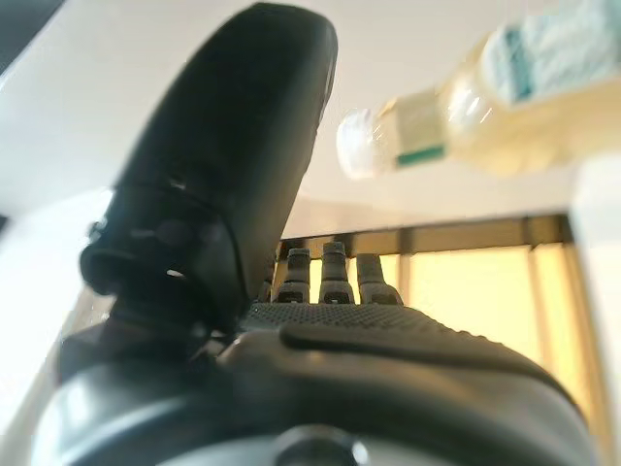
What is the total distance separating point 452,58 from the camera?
0.32 metres

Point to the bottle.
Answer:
(505, 108)

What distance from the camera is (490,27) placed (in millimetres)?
285

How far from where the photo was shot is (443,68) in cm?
32.9
